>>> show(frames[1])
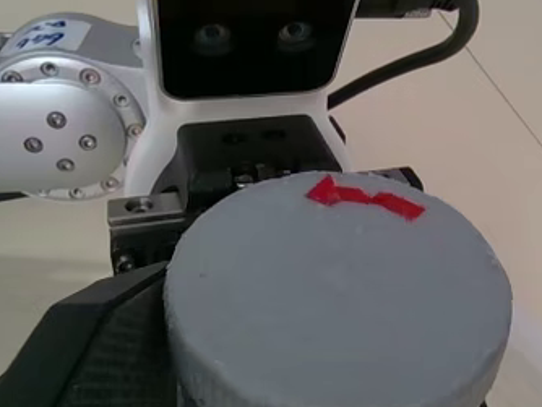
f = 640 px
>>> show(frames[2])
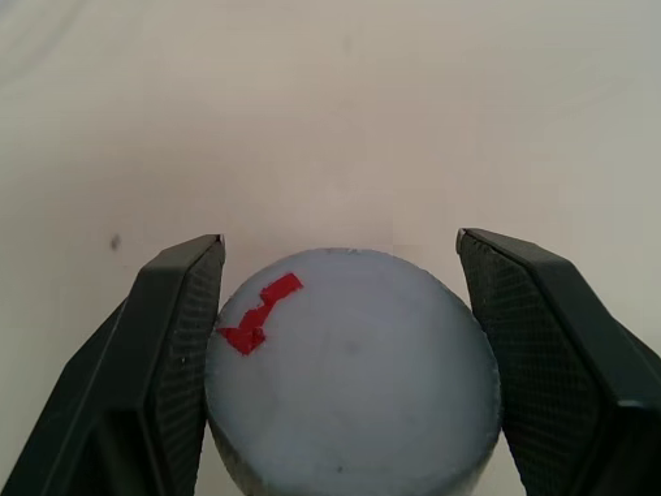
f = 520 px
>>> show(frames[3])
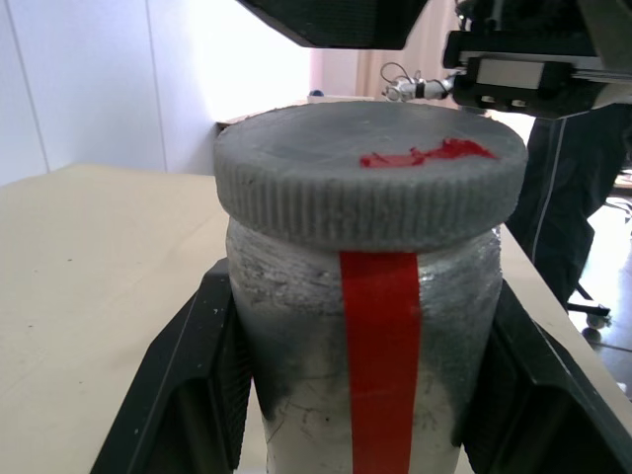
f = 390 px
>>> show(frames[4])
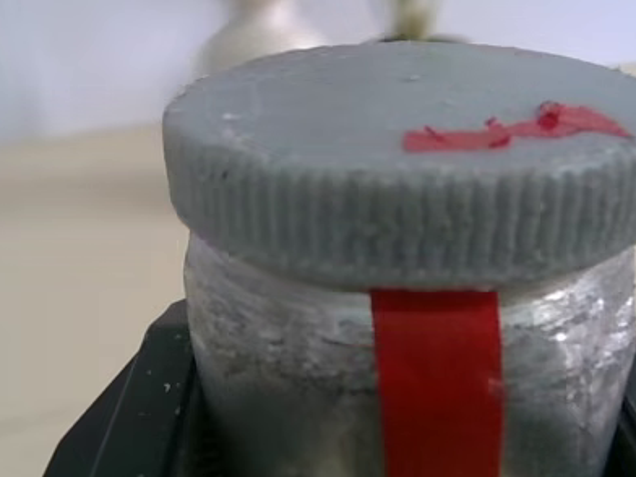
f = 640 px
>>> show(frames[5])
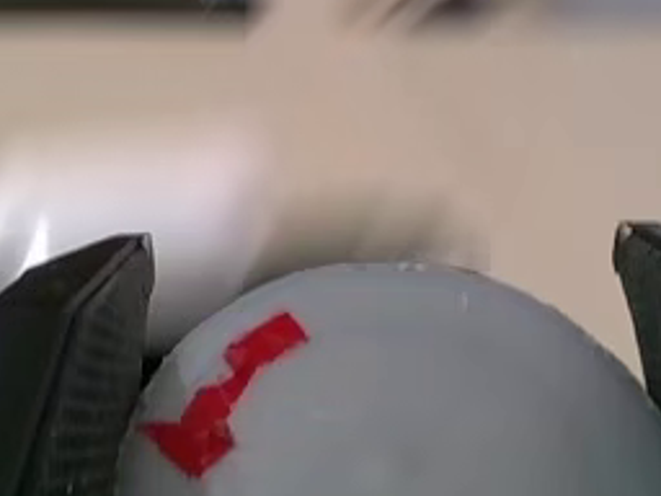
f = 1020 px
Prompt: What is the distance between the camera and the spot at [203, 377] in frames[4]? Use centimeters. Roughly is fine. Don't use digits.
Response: seven centimetres

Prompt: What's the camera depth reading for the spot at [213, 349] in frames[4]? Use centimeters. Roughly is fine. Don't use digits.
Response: six centimetres

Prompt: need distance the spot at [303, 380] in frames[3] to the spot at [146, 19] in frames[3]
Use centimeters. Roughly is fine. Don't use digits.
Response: one hundred seven centimetres

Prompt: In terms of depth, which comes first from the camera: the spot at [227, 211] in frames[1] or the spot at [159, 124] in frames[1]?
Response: the spot at [227, 211] in frames[1]

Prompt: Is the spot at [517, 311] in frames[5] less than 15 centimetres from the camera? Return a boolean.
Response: true

